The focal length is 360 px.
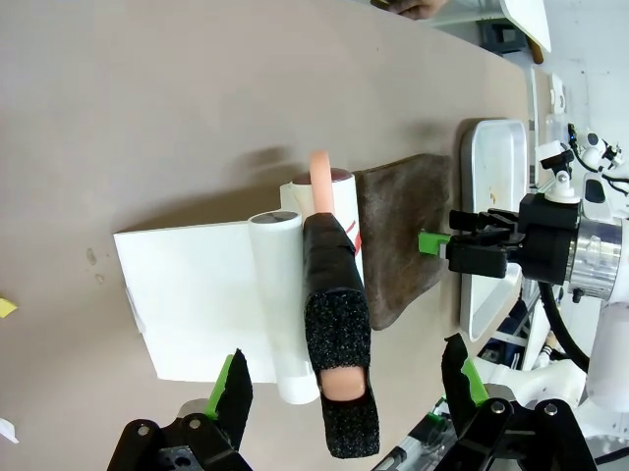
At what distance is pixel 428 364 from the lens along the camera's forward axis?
0.50 m

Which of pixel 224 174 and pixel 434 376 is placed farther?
pixel 434 376

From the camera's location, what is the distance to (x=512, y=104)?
0.61 meters

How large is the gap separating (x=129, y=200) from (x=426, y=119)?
333 mm

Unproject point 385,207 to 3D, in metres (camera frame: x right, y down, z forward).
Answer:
(0.068, -0.032, 0.337)

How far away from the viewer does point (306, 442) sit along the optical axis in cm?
33.4

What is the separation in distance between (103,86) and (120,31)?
36 mm

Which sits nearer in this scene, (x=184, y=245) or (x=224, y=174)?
(x=184, y=245)

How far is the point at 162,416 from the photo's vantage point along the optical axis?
0.22 meters

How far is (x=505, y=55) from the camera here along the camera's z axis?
258.0 cm

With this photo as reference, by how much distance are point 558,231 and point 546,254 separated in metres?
0.03

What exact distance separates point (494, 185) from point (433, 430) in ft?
1.90

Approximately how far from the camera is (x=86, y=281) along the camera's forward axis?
0.18 meters

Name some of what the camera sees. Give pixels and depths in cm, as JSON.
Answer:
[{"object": "handle", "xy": [321, 183], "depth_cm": 20.6}]

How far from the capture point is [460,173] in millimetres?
465

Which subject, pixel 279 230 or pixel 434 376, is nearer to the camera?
pixel 279 230

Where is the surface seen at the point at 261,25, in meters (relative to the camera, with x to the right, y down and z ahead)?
(-0.038, -0.157, 0.225)

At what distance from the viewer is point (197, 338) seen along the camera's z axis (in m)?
0.20
